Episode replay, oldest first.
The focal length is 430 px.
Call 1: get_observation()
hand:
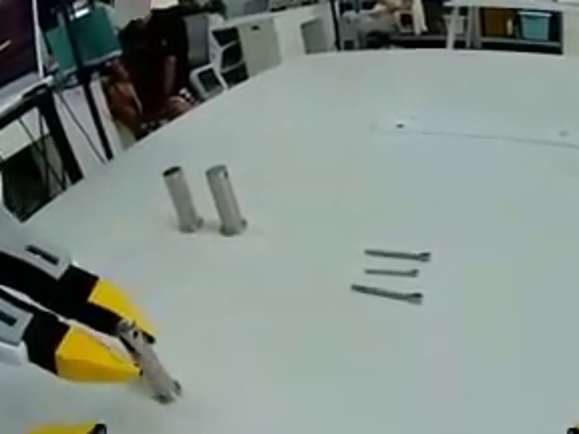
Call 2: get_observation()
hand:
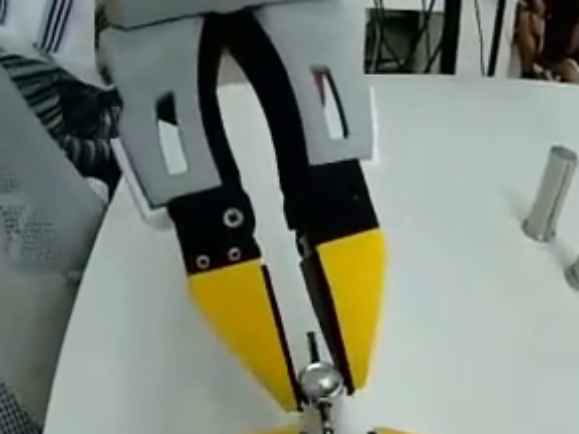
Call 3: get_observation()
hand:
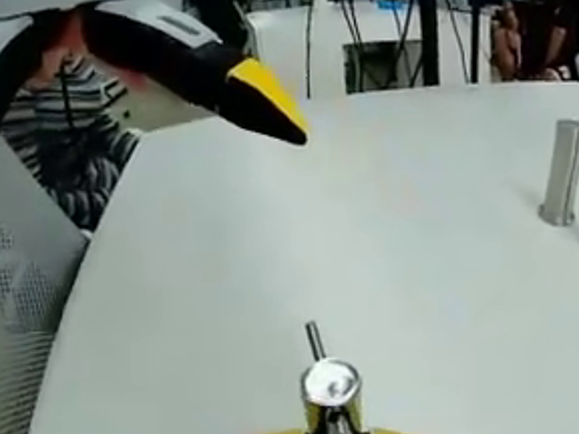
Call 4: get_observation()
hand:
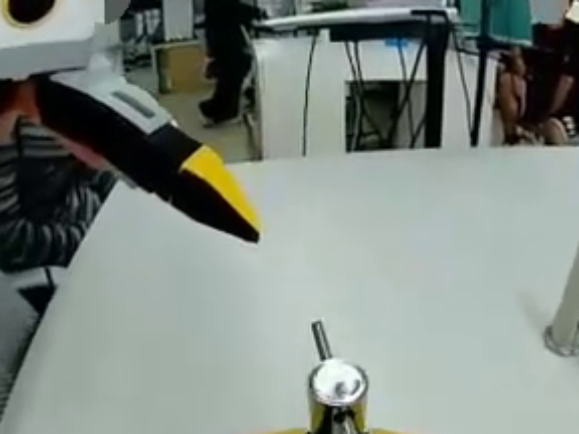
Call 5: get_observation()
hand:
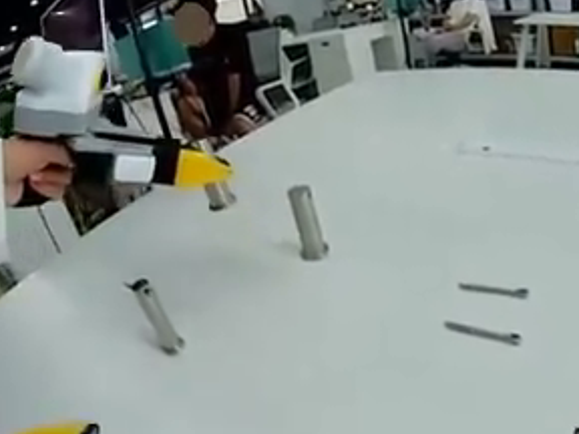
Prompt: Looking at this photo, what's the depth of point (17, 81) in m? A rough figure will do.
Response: 0.26

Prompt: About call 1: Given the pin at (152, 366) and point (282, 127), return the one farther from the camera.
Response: point (282, 127)

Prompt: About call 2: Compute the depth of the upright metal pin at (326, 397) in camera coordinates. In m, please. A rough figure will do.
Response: 0.11

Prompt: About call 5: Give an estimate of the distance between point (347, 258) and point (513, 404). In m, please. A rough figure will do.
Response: 0.20

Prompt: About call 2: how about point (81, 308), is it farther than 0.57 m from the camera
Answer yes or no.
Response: No.

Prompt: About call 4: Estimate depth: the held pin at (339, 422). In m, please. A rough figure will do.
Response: 0.09

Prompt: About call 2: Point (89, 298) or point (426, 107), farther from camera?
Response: point (426, 107)

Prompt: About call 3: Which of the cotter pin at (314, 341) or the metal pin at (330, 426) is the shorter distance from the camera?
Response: metal pin

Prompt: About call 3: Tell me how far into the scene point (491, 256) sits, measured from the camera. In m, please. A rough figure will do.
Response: 0.21

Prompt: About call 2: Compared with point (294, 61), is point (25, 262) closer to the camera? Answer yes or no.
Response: No.

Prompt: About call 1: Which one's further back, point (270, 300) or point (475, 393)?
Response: point (270, 300)

